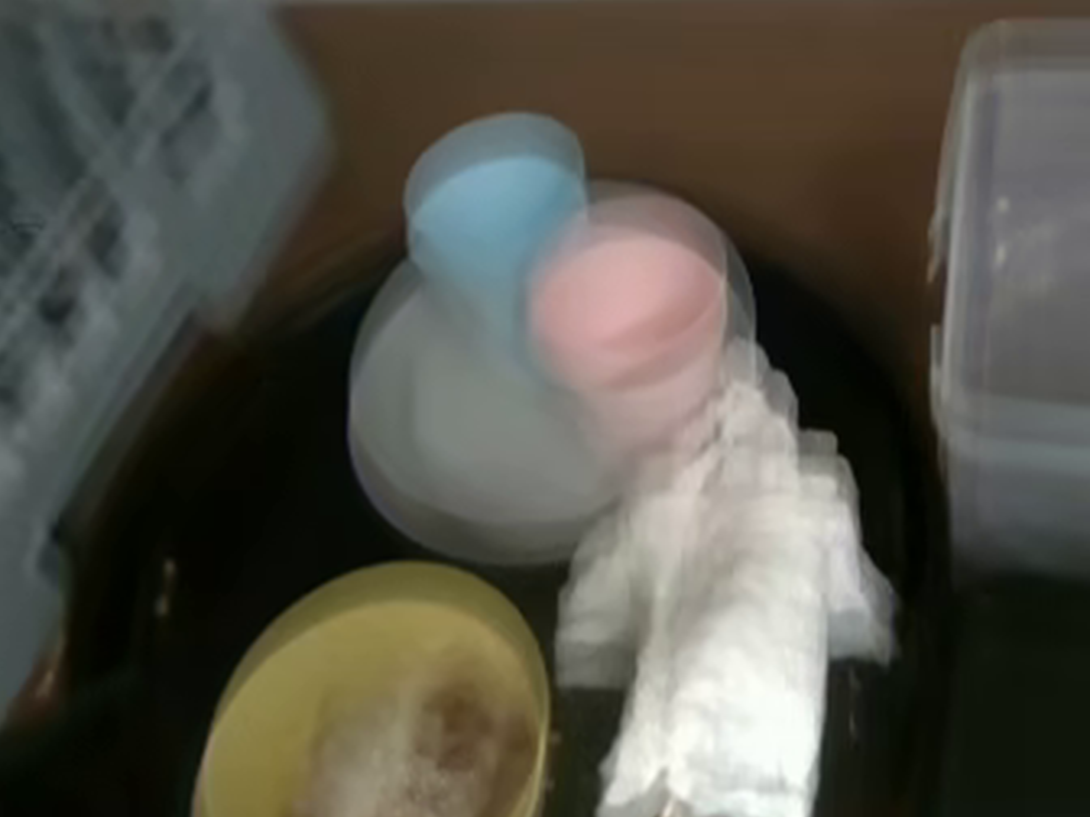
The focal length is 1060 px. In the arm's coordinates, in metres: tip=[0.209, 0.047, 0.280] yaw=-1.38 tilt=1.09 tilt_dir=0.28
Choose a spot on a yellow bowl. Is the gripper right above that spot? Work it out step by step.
Yellow bowl: pixel (410, 611)
Going straight down, the gripper lands: below the picture
Error right in the picture ≈ -0.141 m
Error up in the picture ≈ 0.127 m
Picture right, in the arm's axes = (cos(yaw), sin(yaw)) = (cos(-1.38), sin(-1.38)) = (0.190, -0.982)
Picture up, in the arm's axes = (-sin(yaw), cos(yaw)) = (0.982, 0.190)
Move = error right * picture right + error up * picture up = -0.141 * (0.190, -0.982) + 0.127 * (0.982, 0.190) = (0.098, 0.163) m
Goal = tip + move = (0.209, 0.047) + (0.098, 0.163) = (0.307, 0.210) m
Distance to move = sqrt(0.098^2 + 0.163^2) = 0.190 m
Lined up (within 0.02 m)? 0.190 >= 0.02, so no
